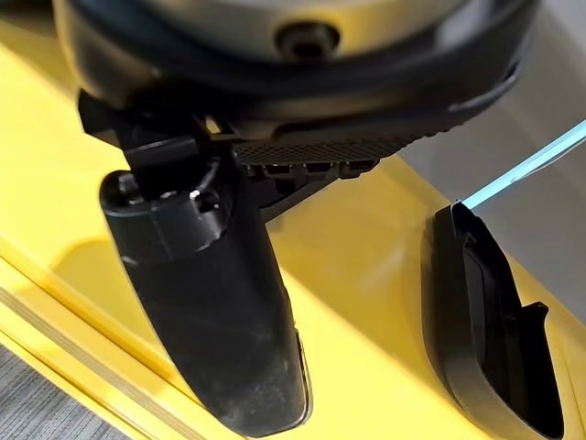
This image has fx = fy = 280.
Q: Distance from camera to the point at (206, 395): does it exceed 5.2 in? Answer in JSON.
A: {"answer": false}
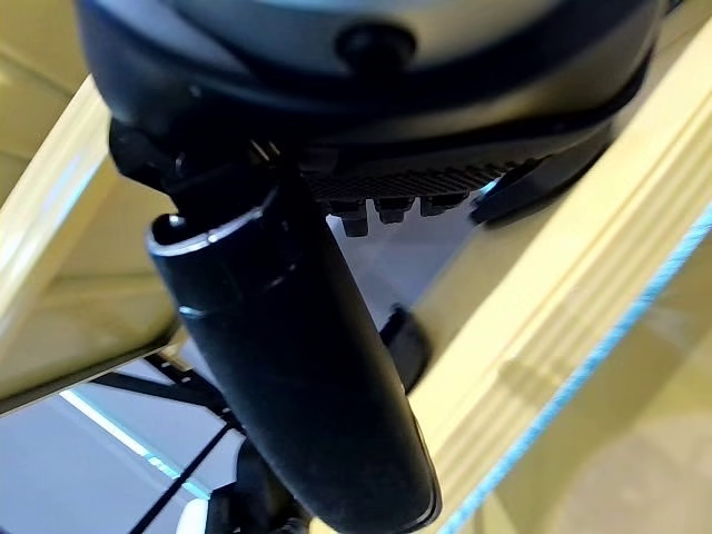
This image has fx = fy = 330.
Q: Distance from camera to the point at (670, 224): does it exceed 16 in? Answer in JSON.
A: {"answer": false}
